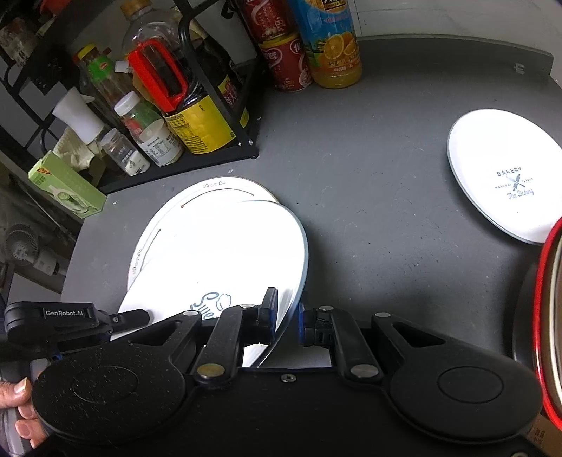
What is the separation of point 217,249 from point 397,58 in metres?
0.42

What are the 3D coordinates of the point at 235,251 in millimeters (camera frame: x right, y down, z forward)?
(-43, 16, 208)

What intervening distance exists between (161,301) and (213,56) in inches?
11.43

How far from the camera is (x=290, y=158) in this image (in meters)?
0.32

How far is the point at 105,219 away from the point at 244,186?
32.4 centimetres

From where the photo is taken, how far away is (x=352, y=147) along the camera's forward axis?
0.961ft

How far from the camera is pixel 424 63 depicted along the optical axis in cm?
33.4

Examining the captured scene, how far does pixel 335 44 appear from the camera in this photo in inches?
11.16

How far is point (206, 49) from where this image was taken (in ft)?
0.82

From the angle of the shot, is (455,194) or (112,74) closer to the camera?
(455,194)

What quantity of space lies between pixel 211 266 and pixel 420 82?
38.1 cm

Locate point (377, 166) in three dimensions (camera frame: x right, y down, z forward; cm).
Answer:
(9.8, -7.3, 27.1)

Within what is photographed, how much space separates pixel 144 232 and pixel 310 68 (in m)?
0.33

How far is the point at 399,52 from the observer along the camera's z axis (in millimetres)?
336

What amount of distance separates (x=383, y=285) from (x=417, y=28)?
417mm

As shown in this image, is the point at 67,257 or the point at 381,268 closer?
the point at 381,268

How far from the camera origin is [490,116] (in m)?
0.22

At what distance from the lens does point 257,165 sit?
0.33 m

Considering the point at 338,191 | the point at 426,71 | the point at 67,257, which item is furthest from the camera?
the point at 67,257

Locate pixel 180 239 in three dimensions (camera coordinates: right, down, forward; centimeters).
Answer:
(-10.0, 0.7, 22.8)

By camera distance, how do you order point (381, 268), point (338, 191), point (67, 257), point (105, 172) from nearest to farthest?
point (381, 268) < point (338, 191) < point (105, 172) < point (67, 257)

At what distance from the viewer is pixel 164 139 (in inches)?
13.57

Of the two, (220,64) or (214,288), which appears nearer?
(214,288)
